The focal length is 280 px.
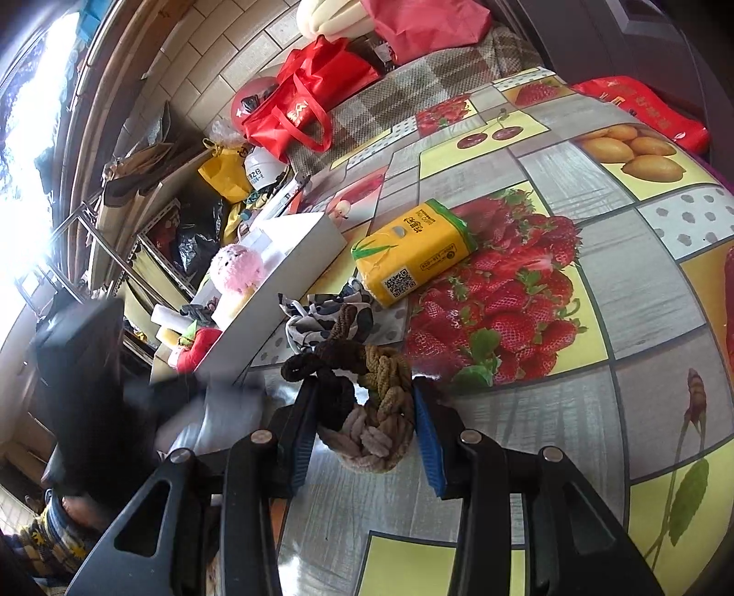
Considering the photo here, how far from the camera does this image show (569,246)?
122 millimetres

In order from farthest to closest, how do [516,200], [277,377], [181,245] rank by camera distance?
[181,245], [277,377], [516,200]

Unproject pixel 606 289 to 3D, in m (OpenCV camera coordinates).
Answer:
(0.113, -0.010, 0.096)

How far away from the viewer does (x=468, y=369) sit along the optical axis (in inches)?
4.85

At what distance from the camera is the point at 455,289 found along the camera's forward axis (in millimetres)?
159

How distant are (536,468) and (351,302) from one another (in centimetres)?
13.0

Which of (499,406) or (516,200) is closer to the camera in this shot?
(499,406)

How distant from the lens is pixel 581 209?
127mm

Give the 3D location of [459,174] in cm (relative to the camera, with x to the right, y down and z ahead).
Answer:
(9.2, -13.2, 24.1)

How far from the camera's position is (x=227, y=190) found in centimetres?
90.7

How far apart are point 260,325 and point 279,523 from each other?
0.571 feet

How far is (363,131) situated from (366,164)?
0.877 feet

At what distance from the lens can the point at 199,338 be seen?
0.239 m

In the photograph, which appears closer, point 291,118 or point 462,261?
point 462,261

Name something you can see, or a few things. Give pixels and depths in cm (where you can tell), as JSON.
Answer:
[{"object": "braided rope toy", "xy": [367, 404]}, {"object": "yellow tissue pack", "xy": [415, 252], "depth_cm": 16.2}, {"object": "desk", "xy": [642, 284]}, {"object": "red bag", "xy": [303, 107], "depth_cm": 56.4}, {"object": "white box", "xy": [294, 270], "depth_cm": 25.9}]

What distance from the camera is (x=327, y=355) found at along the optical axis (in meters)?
0.122

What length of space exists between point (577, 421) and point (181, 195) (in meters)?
1.522

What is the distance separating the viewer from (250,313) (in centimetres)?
24.0
